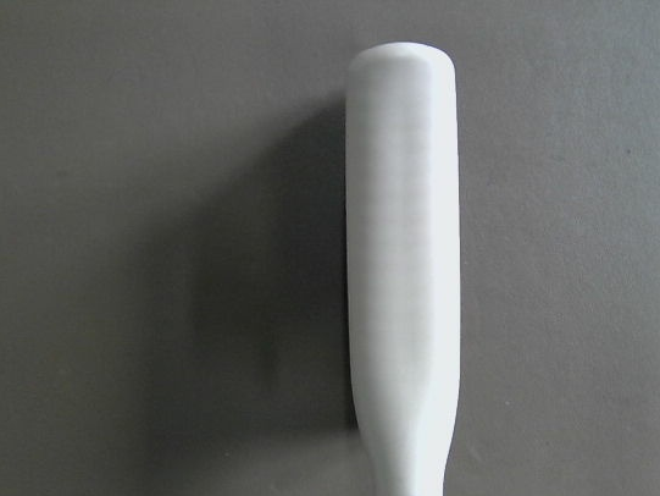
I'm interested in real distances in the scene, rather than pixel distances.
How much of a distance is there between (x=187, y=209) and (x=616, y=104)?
201 mm

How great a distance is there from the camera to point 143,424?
263mm

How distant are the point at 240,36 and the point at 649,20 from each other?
18.6 cm

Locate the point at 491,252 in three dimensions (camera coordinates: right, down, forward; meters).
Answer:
(0.073, 0.002, 0.253)

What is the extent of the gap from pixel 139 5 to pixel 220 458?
0.21 meters

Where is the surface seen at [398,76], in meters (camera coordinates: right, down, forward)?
(0.024, -0.061, 0.200)

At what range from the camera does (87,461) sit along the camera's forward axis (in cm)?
26.4

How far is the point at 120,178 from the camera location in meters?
0.27

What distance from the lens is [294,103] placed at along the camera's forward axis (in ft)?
0.86

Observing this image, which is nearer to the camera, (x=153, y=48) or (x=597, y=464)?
(x=597, y=464)

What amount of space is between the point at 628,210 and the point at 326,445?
17.3 centimetres

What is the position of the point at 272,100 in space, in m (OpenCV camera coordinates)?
(-0.026, -0.068, 0.263)

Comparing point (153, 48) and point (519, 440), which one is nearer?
point (519, 440)

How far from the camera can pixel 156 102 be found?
268mm

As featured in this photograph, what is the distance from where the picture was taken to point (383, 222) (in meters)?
0.20

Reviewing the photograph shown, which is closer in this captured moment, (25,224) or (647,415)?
(647,415)

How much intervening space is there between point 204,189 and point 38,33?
0.11 m

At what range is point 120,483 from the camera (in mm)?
262

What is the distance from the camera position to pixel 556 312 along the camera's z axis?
249 millimetres

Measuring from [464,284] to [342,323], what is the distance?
58 mm

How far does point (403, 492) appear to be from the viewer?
0.637ft
